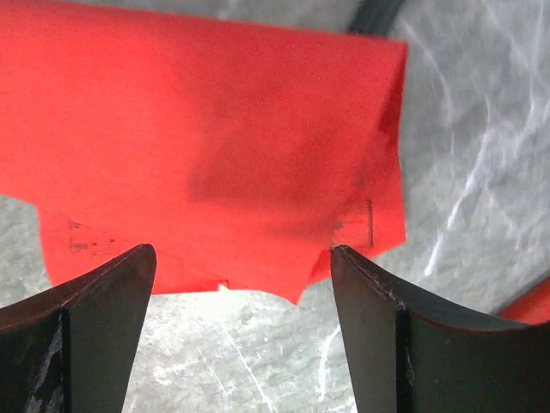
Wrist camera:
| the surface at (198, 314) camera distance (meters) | 0.228 |
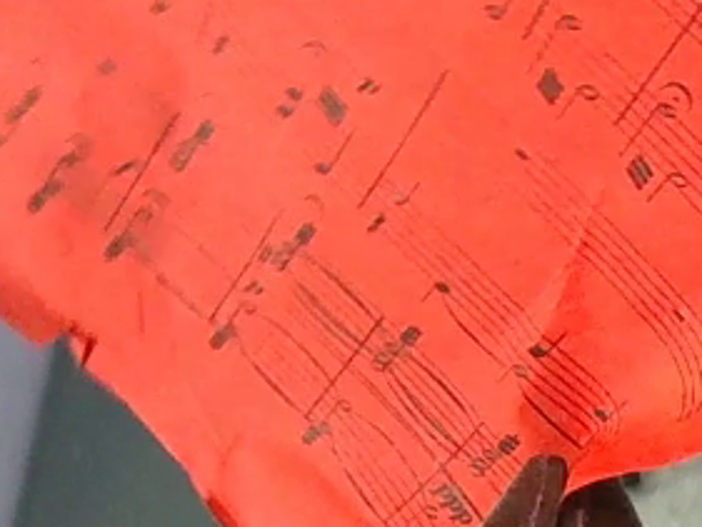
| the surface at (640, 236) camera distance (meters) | 0.143 |
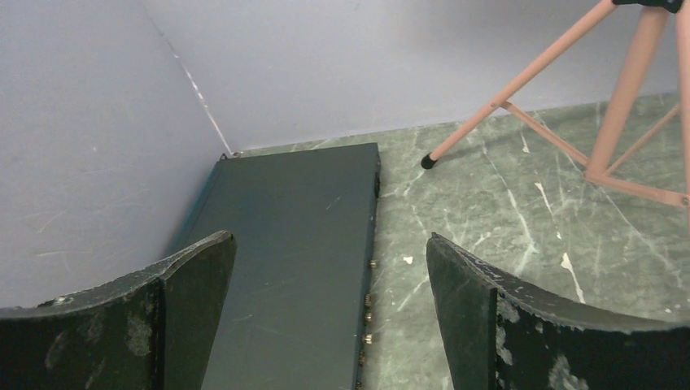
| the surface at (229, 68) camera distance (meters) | 0.596 |
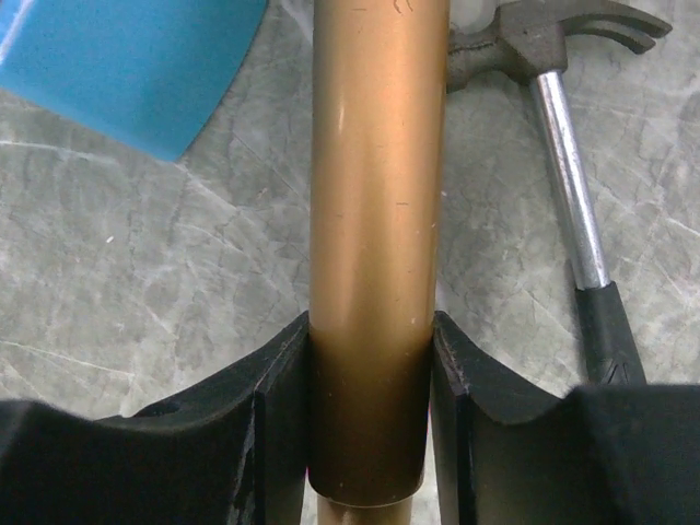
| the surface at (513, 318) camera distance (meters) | 0.150 |
